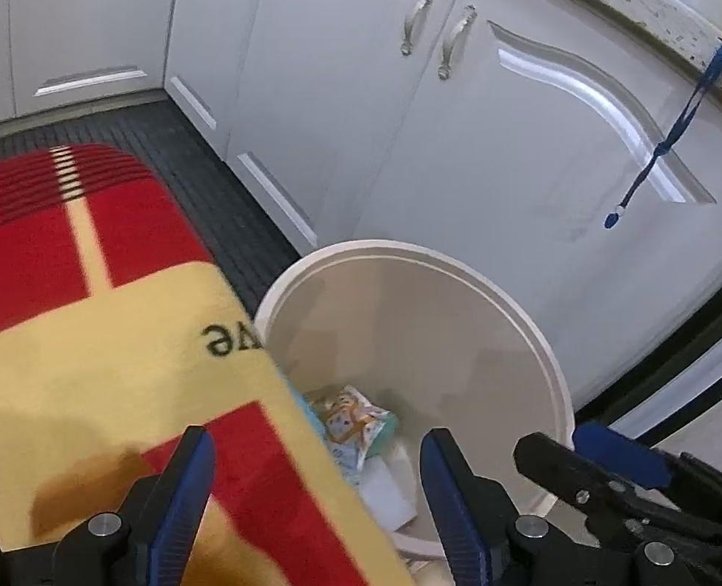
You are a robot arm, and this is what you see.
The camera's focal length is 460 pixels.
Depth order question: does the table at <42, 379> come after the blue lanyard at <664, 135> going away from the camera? No.
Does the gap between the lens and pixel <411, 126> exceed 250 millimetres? Yes.
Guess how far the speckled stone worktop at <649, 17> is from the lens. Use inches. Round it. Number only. 12
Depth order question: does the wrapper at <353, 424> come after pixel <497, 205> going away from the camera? No.
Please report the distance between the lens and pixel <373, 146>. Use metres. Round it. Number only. 0.68
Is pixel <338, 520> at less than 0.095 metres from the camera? No.
